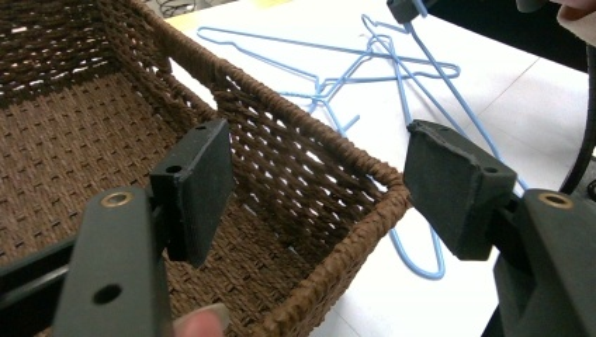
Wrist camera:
farther item, the spot at pixel (x=56, y=236) vs the spot at pixel (x=413, y=183) ... The spot at pixel (x=56, y=236).
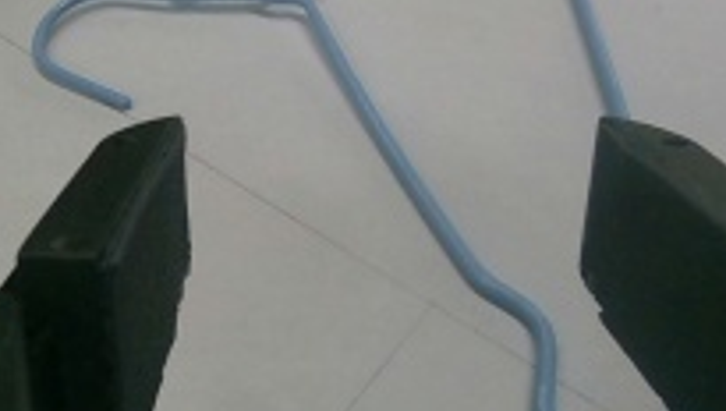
farther item, the spot at pixel (x=352, y=235) vs the spot at pixel (x=494, y=8) ... The spot at pixel (x=494, y=8).
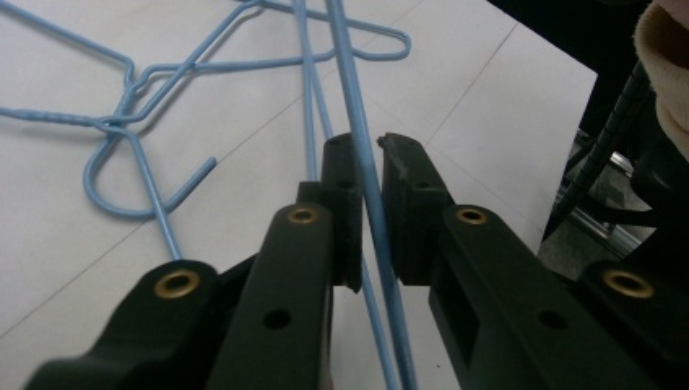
farther item, the spot at pixel (x=225, y=86) vs the spot at pixel (x=480, y=221) ... The spot at pixel (x=225, y=86).
